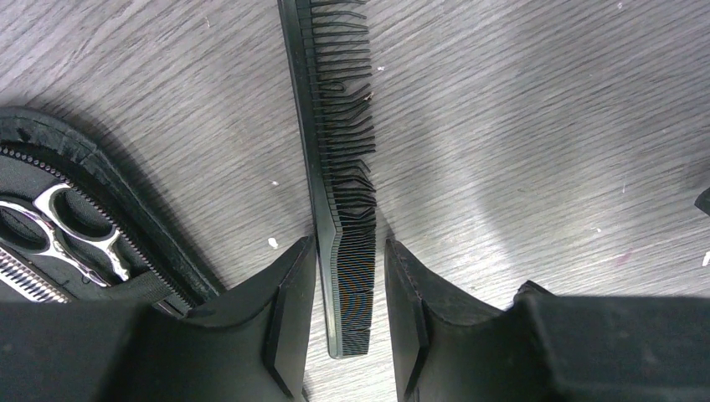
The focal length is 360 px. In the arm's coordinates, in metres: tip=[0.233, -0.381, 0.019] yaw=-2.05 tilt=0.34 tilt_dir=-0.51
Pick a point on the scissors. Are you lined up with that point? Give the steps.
Scissors: at (38, 211)
Spot straight below the gripper: (347, 245)
Gap right in the picture ~ -0.113 m
Gap up in the picture ~ 0.022 m
Picture right, in the arm's axes = (cos(yaw), sin(yaw)) = (cos(-2.05), sin(-2.05)) = (-0.461, -0.887)
Picture up, in the arm's axes = (-sin(yaw), cos(yaw)) = (0.887, -0.461)
Move = gap right * picture right + gap up * picture up = -0.113 * (-0.461, -0.887) + 0.022 * (0.887, -0.461) = (0.072, 0.090) m
Goal = tip + move = (0.233, -0.381) + (0.072, 0.090) = (0.305, -0.291) m
Distance to move = sqrt(0.072**2 + 0.090**2) = 0.115 m
Lined up (within 0.02 m)? 0.115 >= 0.02, so no
